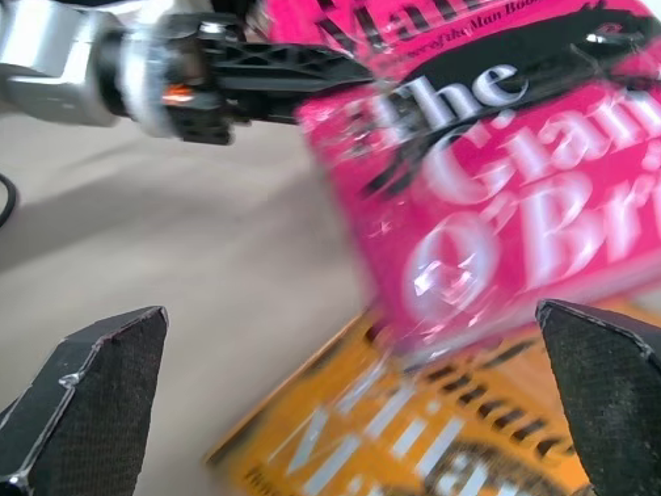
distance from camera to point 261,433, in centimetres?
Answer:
23.7
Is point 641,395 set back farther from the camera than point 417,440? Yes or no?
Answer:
no
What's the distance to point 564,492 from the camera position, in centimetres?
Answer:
22.7
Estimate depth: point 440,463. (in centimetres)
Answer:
23.4
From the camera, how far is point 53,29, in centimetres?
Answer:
26.5
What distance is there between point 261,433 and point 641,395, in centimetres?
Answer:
19.2
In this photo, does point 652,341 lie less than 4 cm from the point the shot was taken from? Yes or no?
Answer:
no
